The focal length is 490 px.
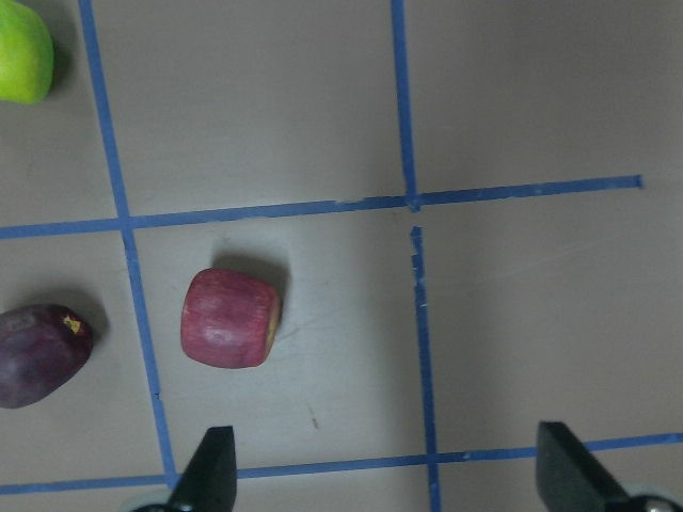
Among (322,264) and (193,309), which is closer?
(193,309)

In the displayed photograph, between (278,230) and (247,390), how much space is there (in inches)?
5.80

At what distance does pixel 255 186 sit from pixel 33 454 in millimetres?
324

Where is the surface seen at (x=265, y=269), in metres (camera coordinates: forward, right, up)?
(0.419, -0.067, -0.010)

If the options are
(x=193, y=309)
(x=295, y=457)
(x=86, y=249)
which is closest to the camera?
(x=193, y=309)

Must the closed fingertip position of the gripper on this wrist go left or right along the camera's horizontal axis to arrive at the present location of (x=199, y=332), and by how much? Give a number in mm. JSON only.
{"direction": "left", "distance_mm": 118}

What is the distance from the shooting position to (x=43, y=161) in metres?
0.401

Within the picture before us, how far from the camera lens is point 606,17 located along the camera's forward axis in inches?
15.00

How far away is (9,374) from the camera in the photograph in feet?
1.209

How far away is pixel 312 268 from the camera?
419 mm

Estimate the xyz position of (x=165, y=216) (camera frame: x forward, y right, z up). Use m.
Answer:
(0.410, -0.148, 0.035)

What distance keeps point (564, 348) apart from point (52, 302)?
1.460 feet

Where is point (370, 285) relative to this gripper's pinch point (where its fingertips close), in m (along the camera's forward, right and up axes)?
(0.262, 0.010, 0.034)

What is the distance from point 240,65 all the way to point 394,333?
0.253 m

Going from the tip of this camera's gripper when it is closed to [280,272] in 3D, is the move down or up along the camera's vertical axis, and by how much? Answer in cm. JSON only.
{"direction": "up", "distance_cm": 4.5}

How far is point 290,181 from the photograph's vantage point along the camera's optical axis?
0.405m

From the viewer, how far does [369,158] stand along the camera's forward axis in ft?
1.315

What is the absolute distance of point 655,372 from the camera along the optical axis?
1.436 feet

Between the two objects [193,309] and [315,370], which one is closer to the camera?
[193,309]

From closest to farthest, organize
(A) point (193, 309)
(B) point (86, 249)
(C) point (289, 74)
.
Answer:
(A) point (193, 309), (C) point (289, 74), (B) point (86, 249)

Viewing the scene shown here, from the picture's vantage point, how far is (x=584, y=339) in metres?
0.432

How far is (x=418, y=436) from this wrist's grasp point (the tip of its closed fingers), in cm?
31.2

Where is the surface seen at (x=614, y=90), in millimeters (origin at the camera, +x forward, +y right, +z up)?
(391, 214, 133)

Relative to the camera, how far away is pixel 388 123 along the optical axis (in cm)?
39.6

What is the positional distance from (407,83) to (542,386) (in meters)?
0.287

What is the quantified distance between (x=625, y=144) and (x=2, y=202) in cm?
51.2
